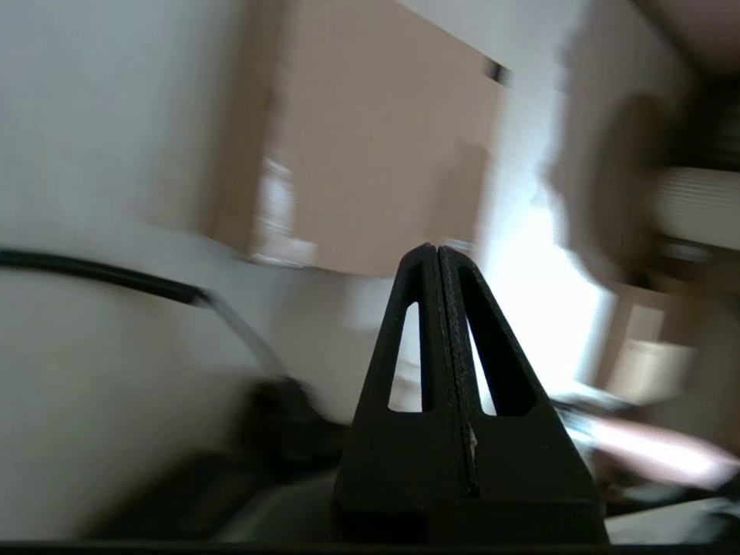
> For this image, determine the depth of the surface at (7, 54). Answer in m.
0.456 metres
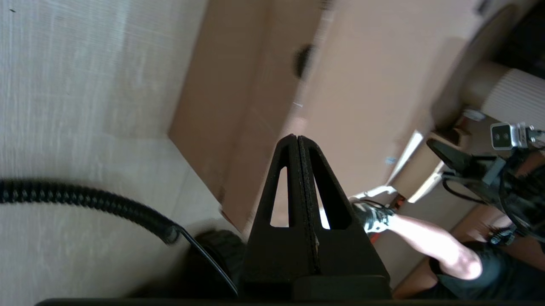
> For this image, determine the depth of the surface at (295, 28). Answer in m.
0.190 metres
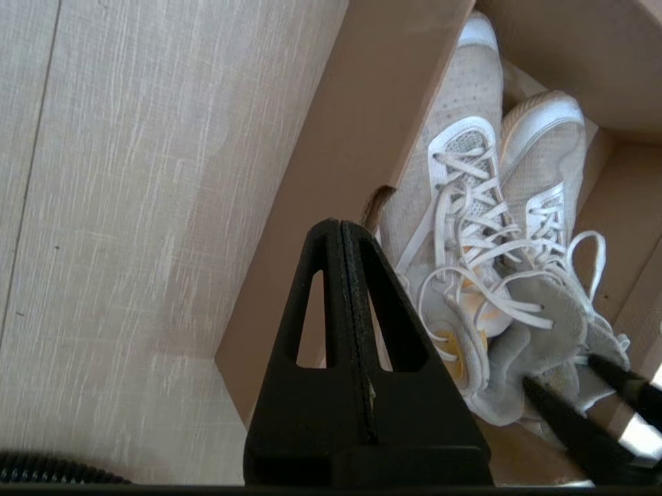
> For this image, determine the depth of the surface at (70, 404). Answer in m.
0.291 metres
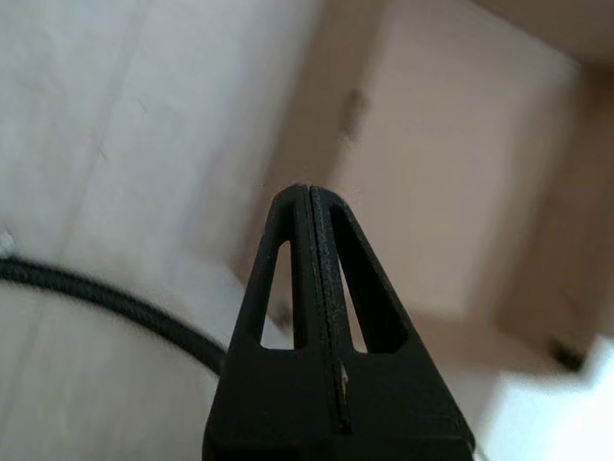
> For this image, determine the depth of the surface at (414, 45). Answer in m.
0.434 metres
